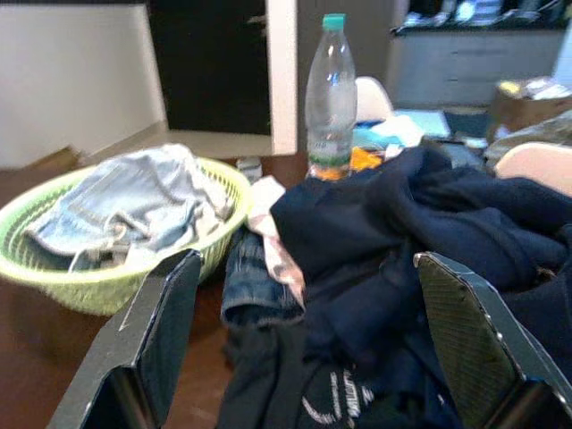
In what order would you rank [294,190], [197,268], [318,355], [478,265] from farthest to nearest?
[294,190], [318,355], [478,265], [197,268]

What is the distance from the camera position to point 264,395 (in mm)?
266

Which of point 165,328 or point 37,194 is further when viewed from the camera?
point 37,194

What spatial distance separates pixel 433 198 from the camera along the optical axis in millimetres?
280

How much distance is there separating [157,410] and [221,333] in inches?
12.66

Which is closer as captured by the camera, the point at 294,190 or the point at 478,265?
the point at 478,265

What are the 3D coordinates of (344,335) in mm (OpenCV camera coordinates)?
(39, 86, 258)

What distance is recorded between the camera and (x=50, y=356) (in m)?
0.36

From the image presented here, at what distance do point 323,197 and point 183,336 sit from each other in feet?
0.79

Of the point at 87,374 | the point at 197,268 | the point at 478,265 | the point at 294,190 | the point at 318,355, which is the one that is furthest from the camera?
the point at 294,190

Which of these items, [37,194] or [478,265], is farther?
[37,194]

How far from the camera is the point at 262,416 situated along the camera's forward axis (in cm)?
25.5

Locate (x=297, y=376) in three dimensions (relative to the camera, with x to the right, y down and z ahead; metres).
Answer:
(0.005, 0.123, 0.274)

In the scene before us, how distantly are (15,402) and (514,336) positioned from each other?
40.1 cm

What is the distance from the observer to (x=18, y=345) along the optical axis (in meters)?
0.37

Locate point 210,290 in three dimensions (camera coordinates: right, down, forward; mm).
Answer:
(-94, 91, 433)

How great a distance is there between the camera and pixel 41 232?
1.412 feet

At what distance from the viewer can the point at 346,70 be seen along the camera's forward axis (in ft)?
1.74

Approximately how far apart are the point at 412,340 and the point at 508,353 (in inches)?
7.25

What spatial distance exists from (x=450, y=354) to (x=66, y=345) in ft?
1.30

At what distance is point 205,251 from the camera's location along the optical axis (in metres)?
0.38

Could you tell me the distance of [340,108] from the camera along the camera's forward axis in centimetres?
55.1

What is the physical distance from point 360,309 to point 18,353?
34.3 cm
